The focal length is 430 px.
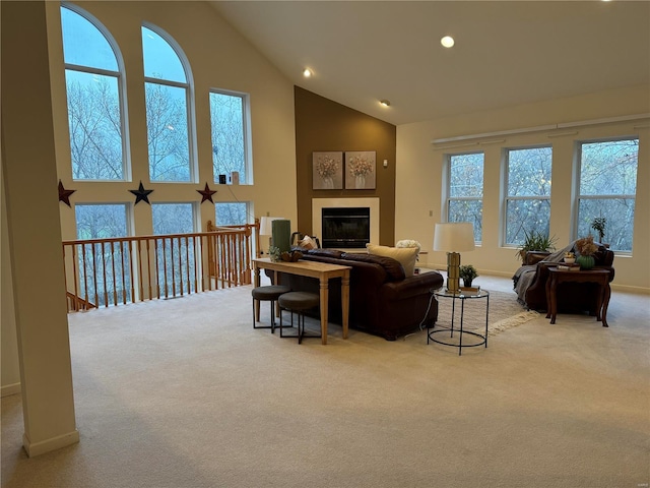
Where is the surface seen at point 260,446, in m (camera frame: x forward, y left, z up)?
(2.29, 0.35, -1.09)

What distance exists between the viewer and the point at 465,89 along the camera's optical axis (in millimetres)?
7062

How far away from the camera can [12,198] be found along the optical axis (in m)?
2.06

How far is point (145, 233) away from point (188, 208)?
896 millimetres

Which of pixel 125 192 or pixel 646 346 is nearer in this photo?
pixel 646 346

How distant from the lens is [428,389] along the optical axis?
296cm

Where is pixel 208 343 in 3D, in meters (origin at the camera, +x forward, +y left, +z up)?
(4.00, 1.09, -0.93)

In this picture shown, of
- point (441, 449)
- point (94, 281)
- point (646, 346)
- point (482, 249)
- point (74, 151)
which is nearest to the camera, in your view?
point (441, 449)

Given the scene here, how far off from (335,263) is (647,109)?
5.07 meters

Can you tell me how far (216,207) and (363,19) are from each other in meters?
4.01

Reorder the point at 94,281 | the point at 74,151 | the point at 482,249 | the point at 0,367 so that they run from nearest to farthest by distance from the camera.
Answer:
the point at 0,367
the point at 94,281
the point at 74,151
the point at 482,249

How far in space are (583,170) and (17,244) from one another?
289 inches

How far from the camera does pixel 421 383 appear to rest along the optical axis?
10.0 ft

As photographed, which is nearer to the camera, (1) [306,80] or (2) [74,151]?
(2) [74,151]

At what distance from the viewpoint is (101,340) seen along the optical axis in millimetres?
4109

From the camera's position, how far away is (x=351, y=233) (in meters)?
9.09

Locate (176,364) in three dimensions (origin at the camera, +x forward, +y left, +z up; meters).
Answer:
(3.48, 1.22, -0.98)

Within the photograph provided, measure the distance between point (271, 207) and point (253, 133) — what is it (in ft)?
4.81

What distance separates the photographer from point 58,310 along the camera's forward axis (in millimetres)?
2240

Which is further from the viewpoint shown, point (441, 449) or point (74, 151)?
point (74, 151)

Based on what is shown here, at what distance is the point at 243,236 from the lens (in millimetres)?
7023

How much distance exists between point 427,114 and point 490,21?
279 cm

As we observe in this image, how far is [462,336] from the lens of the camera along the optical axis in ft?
13.8
